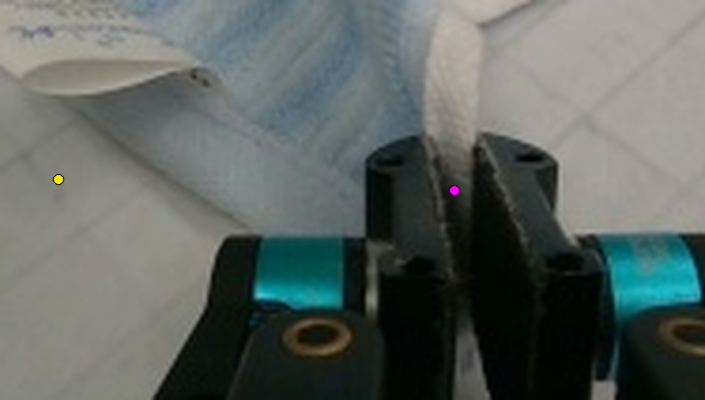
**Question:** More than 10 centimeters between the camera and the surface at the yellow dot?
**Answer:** Yes

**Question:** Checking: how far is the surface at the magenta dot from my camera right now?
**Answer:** About 10.1 centimeters

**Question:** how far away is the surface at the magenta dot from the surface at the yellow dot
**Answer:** About 6.6 centimeters

